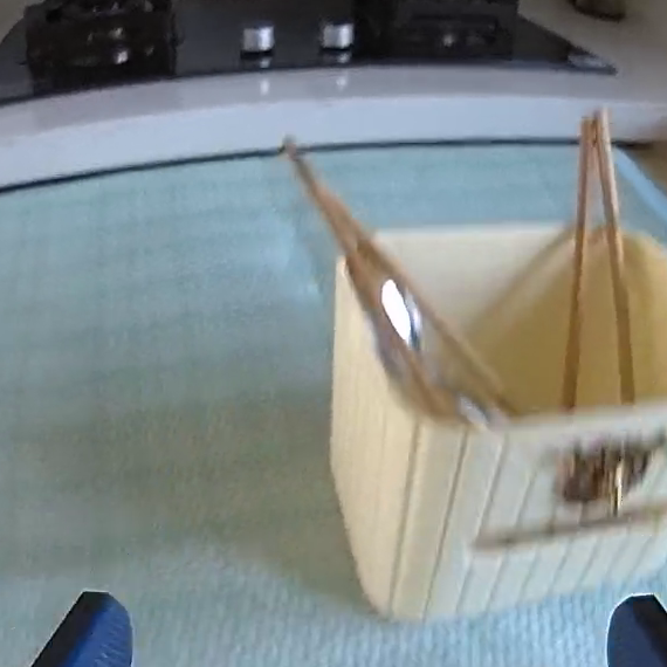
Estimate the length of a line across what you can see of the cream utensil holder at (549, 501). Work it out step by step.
Actual size: about 17.1 cm
Edge pixels: (535, 224), (556, 594)
Size in pixels = sqrt((556 - 535)^2 + (594 - 224)^2) = 371 px
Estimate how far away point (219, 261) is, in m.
0.52
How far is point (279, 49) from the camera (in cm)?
71.9
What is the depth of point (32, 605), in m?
0.30
